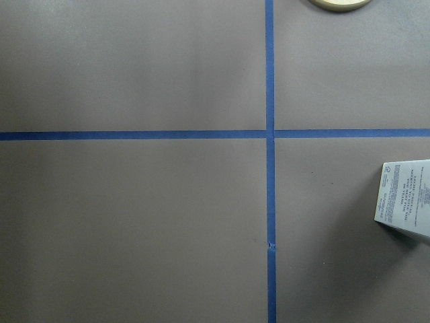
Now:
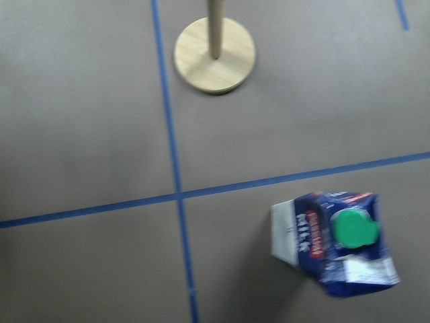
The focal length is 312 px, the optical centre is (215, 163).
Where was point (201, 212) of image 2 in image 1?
[294, 157]
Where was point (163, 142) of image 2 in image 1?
[259, 64]
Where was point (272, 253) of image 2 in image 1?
[376, 218]
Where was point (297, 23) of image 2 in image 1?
out of view
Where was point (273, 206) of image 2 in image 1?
[385, 164]
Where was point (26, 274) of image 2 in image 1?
[79, 198]
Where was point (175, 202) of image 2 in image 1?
[265, 140]
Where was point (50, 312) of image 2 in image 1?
[103, 245]
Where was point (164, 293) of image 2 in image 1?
[238, 244]
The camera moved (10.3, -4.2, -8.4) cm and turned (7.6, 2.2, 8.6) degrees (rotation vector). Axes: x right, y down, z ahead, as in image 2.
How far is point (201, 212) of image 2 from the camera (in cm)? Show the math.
Same point in image 1: (294, 157)
Lens distortion: small
With the camera's turn undone = (294, 157) rotated by (-7.6, -2.2, -8.6) degrees = (283, 187)
Shift in x = 283 - 201 = 82 px
Pixels from centre = 283 - 215 = 68 px
Depth = (focal length × move right - pixels from centre × move ahead) / shift = (312 × 10.3 - 68 × (-8.4)) / 82 = (3213.6 - (-571.2)) / 82 = 3784.8 / 82 = 46.2 cm
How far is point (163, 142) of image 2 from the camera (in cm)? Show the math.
Same point in image 1: (259, 64)
Lens distortion: small
With the camera's turn undone = (259, 64) rotated by (-7.6, -2.2, -8.6) degrees = (234, 104)
Shift in x = 234 - 163 = 71 px
Pixels from centre = 234 - 215 = 19 px
Depth = (focal length × move right - pixels from centre × move ahead) / shift = (312 × 10.3 - 19 × (-8.4)) / 71 = (3213.6 - (-159.6)) / 71 = 3373.2 / 71 = 47.5 cm
